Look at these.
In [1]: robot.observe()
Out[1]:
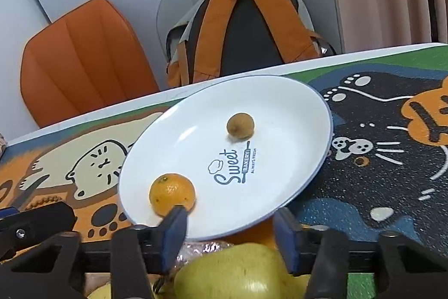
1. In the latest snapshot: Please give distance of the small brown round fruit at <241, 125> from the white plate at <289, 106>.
0.052m
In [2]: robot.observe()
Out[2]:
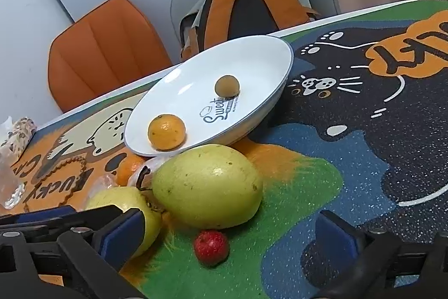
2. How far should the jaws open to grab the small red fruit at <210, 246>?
0.025m
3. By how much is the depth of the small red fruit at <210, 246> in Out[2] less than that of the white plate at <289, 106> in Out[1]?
0.104m
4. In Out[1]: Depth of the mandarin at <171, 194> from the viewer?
0.261m
